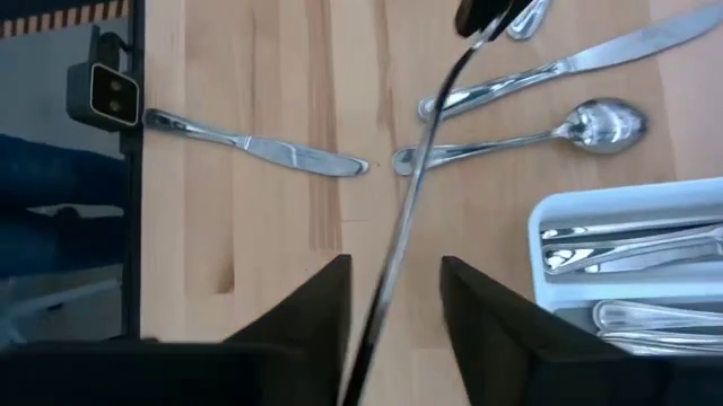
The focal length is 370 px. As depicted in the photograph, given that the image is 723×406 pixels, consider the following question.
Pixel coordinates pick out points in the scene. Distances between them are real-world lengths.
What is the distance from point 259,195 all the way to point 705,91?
33.1cm

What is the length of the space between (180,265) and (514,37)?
0.327 m

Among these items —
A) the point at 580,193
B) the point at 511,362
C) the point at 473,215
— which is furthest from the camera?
the point at 473,215

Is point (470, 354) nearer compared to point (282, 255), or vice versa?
point (470, 354)

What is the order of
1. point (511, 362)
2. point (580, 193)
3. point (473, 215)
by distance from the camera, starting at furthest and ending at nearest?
point (473, 215), point (580, 193), point (511, 362)

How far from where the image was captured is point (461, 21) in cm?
12.7

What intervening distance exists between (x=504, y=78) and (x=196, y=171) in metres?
0.264

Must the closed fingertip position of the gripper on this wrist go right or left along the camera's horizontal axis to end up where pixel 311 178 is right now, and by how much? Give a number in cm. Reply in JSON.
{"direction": "left", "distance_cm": 5.2}

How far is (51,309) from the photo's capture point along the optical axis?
1232 millimetres

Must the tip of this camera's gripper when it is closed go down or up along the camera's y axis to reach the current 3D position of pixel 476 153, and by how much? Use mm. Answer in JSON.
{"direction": "up", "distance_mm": 56}

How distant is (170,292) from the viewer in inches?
12.21

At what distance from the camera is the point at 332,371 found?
2.94 inches

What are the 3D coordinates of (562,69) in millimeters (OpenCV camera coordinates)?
(146, -99, 265)

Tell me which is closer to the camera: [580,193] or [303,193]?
[580,193]

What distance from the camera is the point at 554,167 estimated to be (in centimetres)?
25.9

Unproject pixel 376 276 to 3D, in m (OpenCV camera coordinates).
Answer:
(0.010, 0.055, 0.276)

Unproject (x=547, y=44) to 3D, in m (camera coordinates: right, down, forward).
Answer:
(0.137, -0.119, 0.269)

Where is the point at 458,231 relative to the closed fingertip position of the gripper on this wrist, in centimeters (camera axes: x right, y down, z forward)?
(5.9, 0.2, 15.9)

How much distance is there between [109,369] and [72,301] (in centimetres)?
155.7

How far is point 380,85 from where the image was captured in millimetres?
292

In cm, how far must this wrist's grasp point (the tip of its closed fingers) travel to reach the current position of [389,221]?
17.0

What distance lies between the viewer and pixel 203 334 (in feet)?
0.984

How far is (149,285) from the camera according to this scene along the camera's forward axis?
1.033 feet

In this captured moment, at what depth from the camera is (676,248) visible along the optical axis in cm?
23.1

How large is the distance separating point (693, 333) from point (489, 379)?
23.7 cm

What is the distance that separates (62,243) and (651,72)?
1.030 meters

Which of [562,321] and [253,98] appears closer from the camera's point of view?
[562,321]
